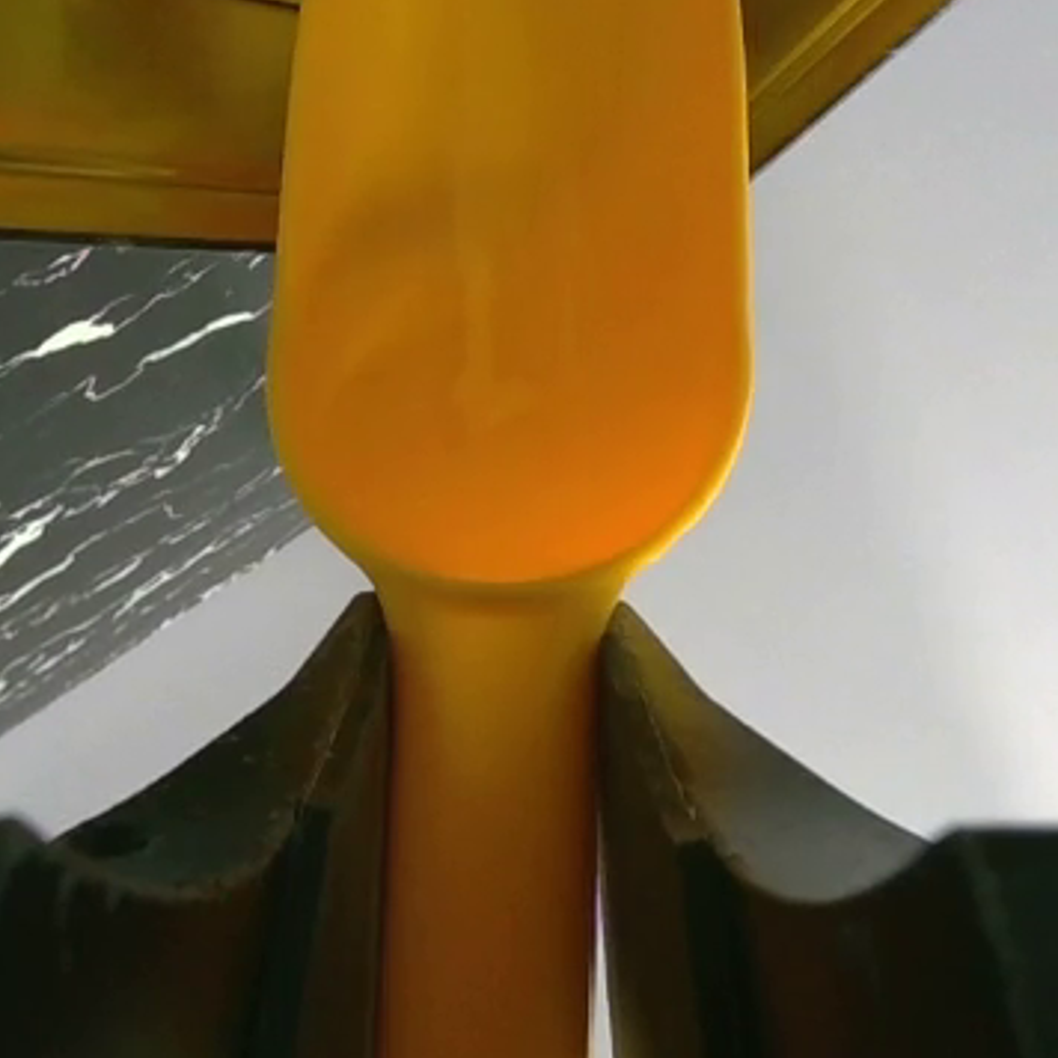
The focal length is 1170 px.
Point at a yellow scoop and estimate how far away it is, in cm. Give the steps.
Pixel: (509, 352)
Endpoints: (286, 468), (726, 468)
Apparent size = 726 − 286 = 440 px
True size ≈ 4.2 cm
Depth = focal length × true size ÷ apparent size = 1170 × 4.2 ÷ 440 = 11.2 cm
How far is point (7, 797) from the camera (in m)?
0.628
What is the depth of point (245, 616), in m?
0.750
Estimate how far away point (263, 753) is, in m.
0.098
